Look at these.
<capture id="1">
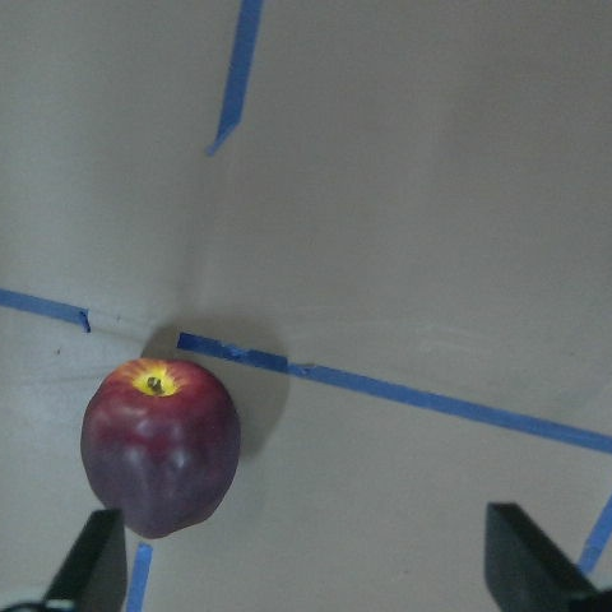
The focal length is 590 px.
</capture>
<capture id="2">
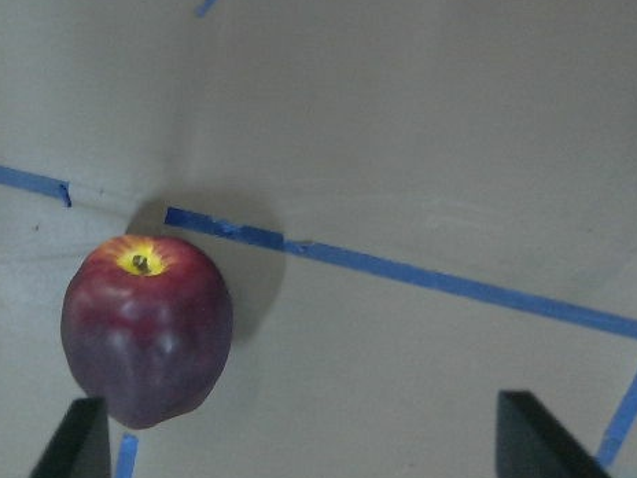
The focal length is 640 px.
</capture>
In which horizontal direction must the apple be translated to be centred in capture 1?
right
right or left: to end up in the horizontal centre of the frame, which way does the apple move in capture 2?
right
